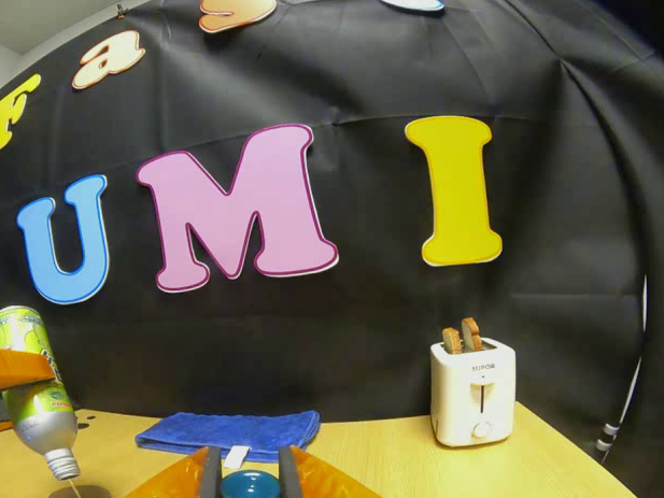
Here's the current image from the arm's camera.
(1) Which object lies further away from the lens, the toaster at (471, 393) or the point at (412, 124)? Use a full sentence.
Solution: Depth comparison of the toaster at (471, 393) and the point at (412, 124): the farther is the point at (412, 124).
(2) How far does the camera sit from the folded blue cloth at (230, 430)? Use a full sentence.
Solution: As far as I can tell, the folded blue cloth at (230, 430) is 57.7 cm from the camera.
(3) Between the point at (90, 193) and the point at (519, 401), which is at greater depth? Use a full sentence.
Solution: Of the point at (90, 193) and the point at (519, 401), the more distant from the viewpoint is the point at (90, 193).
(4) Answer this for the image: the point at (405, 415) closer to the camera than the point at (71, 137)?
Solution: Yes
